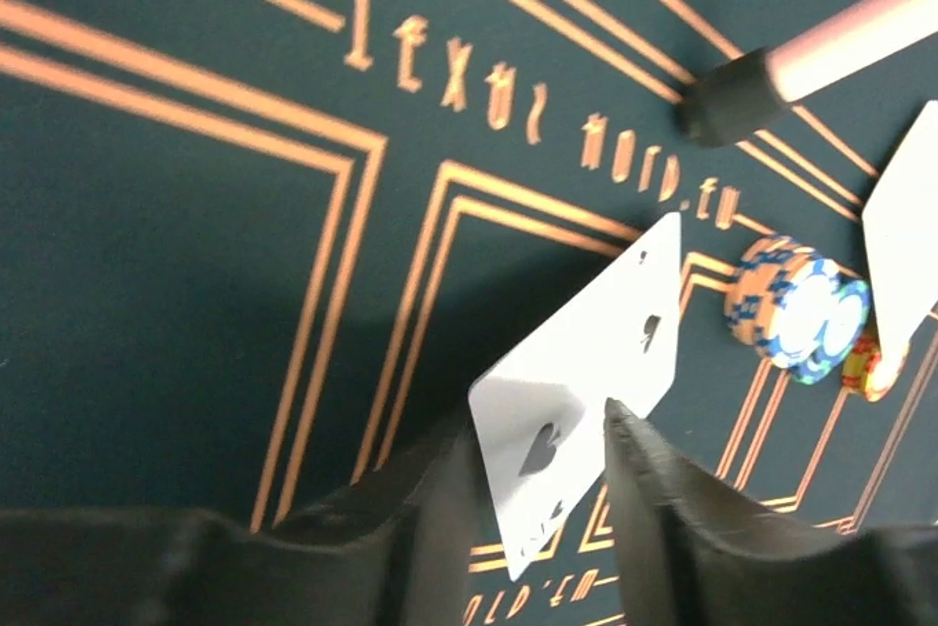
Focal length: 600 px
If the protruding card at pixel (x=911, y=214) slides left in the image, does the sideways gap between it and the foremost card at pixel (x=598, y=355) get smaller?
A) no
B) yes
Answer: B)
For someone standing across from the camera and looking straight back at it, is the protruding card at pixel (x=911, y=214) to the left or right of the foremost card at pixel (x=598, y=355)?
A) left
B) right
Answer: A)
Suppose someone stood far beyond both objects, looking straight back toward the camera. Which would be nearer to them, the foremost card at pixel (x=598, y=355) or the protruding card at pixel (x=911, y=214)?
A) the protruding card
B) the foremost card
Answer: A)
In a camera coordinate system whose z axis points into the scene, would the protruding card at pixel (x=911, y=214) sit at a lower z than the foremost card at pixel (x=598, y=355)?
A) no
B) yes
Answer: A)
